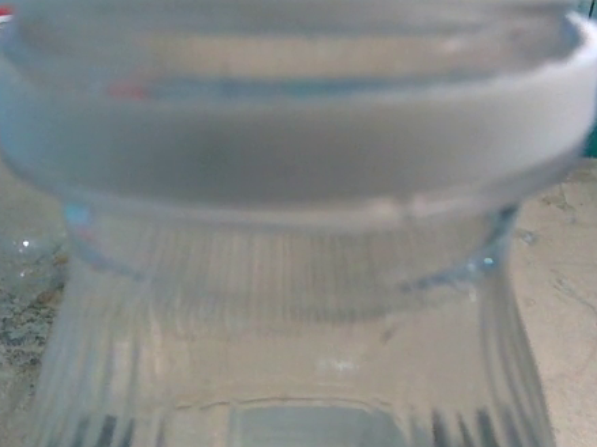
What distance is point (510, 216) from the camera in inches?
16.54

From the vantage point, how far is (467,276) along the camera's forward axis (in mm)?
330

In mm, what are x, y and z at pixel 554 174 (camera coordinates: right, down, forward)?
(231, -44, 487)

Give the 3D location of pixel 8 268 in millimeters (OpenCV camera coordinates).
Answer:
(-185, 29, 332)

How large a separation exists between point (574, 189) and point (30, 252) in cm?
43.2

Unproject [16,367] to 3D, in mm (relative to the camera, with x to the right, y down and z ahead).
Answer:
(-149, 76, 273)

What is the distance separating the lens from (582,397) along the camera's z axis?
0.834ft

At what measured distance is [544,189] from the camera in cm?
46.5

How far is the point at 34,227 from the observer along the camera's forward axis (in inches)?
12.36

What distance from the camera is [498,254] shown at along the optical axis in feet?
1.20

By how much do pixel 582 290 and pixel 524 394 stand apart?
0.12 meters

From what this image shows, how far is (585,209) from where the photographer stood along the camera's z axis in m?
0.43

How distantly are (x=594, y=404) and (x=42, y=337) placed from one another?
291mm

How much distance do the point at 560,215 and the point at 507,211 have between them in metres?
0.04

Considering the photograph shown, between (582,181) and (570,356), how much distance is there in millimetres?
255

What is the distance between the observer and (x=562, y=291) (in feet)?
1.09

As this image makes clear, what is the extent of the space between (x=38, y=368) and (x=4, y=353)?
0.03 m

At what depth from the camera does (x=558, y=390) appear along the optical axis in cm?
25.8
